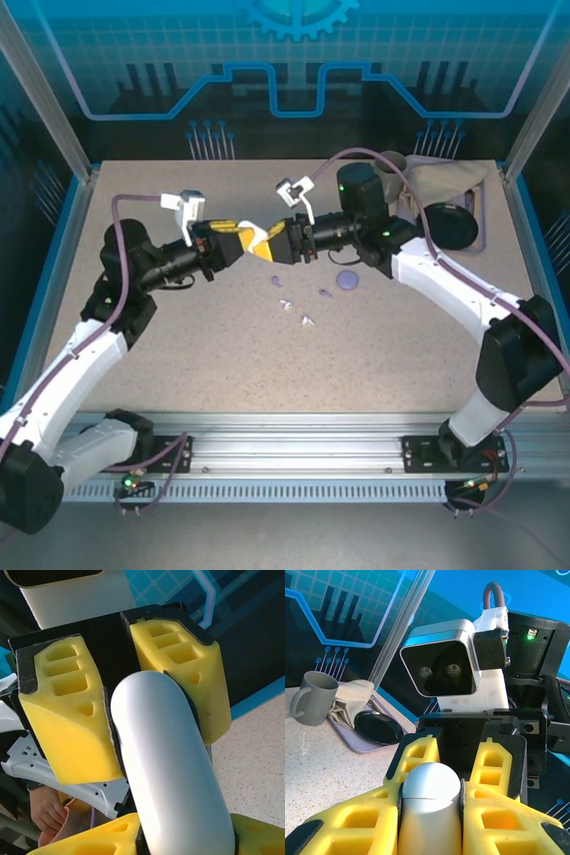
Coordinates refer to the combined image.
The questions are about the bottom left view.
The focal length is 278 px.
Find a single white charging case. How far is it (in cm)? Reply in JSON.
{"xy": [166, 785], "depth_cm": 6.6}
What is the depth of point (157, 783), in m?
0.07
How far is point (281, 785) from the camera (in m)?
0.46
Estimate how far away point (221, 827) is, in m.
0.07
